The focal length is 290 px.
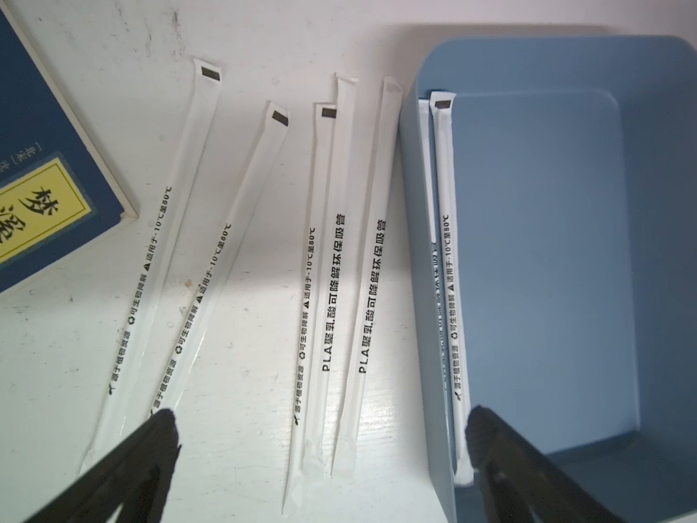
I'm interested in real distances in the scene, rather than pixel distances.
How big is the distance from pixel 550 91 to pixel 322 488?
0.29 m

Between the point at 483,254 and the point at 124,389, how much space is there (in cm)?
23.2

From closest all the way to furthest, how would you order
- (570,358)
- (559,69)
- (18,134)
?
(18,134) < (559,69) < (570,358)

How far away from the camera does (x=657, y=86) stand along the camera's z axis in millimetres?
203

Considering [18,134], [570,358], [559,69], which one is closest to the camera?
[18,134]

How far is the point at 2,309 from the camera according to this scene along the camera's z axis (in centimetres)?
14.5

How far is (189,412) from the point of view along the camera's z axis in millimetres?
167

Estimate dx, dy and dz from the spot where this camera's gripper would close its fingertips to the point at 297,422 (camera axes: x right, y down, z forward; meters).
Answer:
(-0.026, 0.043, 0.084)

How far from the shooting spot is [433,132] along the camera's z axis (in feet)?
0.63

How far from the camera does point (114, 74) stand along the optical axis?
0.15m

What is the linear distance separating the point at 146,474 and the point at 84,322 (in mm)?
126

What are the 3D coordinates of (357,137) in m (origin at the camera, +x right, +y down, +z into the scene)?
(0.005, -0.073, 0.184)

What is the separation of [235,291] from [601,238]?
25.6cm

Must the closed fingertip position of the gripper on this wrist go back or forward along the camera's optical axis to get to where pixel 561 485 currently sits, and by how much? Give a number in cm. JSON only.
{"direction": "back", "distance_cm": 2.6}

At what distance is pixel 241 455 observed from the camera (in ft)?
0.57

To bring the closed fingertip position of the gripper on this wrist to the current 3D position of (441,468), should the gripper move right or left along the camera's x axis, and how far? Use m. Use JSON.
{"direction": "right", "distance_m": 0.061}

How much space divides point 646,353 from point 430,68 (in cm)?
24.3

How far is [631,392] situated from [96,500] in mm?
316

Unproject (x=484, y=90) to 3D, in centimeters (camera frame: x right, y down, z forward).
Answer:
(8.9, -10.5, 19.7)

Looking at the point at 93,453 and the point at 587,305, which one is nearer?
the point at 93,453

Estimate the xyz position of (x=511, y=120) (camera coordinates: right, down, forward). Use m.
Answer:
(0.109, -0.090, 0.204)

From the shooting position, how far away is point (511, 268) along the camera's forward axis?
207mm

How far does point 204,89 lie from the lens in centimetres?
16.4

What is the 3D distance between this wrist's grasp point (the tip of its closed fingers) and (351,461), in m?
0.12

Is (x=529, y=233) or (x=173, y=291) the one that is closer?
(x=173, y=291)

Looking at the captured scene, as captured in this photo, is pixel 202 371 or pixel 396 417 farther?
pixel 396 417

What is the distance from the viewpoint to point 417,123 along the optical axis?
0.545 feet
